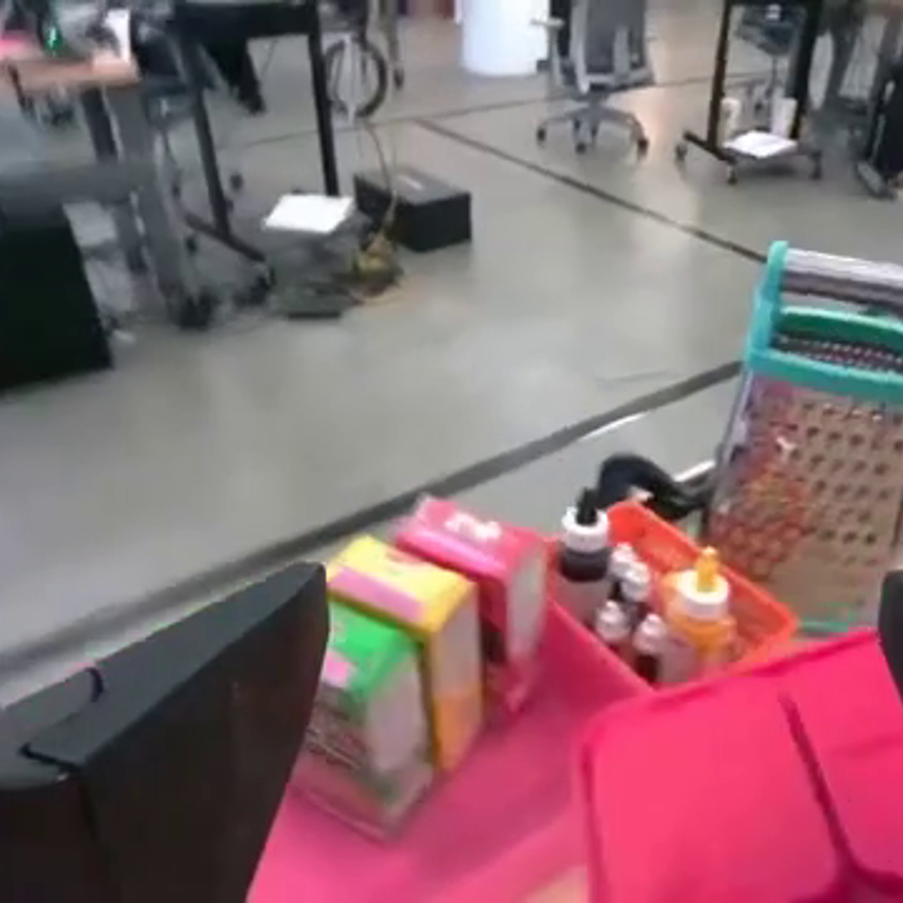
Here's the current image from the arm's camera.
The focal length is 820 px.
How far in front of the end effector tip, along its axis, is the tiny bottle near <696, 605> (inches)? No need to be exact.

Approx. 12 in.

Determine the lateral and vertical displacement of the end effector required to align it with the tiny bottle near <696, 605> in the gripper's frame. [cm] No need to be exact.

It's 8 cm right and 17 cm down.

